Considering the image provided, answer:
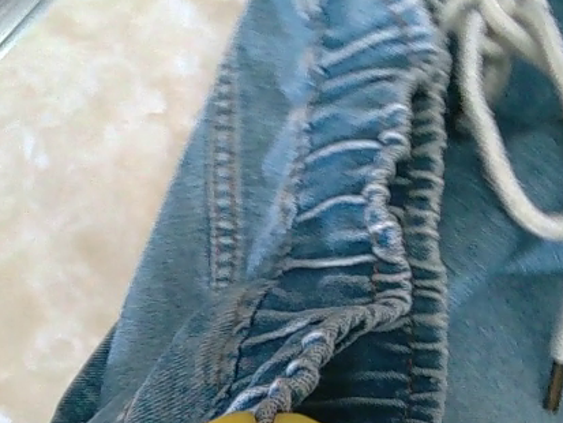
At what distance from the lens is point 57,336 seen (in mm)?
214

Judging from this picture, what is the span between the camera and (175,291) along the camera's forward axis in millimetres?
180

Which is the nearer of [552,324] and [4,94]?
[552,324]

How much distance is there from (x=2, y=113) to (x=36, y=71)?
0.03 m

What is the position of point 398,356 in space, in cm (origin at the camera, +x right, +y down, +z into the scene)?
(2.9, 3.6, 13.1)

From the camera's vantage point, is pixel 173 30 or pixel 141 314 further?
pixel 173 30

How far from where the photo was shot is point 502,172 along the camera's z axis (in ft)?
0.50

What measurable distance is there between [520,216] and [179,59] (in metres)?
0.16

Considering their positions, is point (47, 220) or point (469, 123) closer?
point (469, 123)

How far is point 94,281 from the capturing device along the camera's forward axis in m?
0.22

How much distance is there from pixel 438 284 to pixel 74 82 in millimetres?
192

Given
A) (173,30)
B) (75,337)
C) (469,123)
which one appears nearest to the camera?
(469,123)

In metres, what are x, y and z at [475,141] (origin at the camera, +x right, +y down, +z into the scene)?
(0.059, -0.021, 0.167)

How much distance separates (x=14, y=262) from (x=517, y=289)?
0.20m

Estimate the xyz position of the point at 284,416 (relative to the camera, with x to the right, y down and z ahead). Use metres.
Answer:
(0.000, 0.035, 0.088)

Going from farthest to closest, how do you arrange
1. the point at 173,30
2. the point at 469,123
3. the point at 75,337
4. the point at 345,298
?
the point at 173,30 → the point at 75,337 → the point at 469,123 → the point at 345,298

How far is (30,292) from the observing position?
0.22 metres

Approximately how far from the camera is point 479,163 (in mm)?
164

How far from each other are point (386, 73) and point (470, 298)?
8.7cm

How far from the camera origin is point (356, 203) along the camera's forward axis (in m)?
0.14

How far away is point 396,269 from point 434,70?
6.0 centimetres

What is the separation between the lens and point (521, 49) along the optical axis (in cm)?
17.8

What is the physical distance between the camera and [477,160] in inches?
6.50
